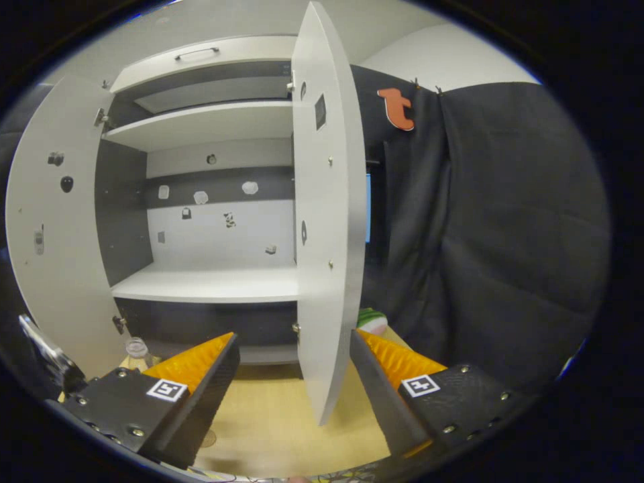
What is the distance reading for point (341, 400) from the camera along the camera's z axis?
0.443 meters

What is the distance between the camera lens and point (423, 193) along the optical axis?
870 mm

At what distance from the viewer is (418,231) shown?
2.977 ft

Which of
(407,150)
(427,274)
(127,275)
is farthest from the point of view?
(427,274)

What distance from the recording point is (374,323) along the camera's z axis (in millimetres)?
682

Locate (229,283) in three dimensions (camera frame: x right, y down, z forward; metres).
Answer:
(-0.227, 0.119, 0.486)

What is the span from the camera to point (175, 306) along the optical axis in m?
0.648

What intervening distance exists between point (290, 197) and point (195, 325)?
1.947 feet

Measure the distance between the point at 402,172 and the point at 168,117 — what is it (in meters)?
0.872

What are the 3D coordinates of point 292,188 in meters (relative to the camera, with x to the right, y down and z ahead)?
(-0.094, -0.195, 0.673)

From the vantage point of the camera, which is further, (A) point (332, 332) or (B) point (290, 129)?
(B) point (290, 129)

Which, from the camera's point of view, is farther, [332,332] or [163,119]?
[163,119]

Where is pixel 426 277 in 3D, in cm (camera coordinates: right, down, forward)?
(55.6, 20.6, 101.9)

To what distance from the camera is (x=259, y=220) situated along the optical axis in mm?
669

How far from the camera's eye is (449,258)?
3.053 ft

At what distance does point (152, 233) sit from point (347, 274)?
732 mm

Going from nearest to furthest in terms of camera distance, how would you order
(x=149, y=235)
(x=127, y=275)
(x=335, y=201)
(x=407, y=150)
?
1. (x=335, y=201)
2. (x=127, y=275)
3. (x=149, y=235)
4. (x=407, y=150)

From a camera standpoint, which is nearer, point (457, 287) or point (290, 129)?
point (290, 129)

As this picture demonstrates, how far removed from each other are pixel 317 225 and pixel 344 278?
0.337 ft

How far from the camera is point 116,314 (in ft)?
1.079

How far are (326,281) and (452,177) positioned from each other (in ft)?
3.354

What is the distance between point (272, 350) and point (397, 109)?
1190 millimetres

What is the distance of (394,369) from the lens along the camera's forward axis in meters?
0.089
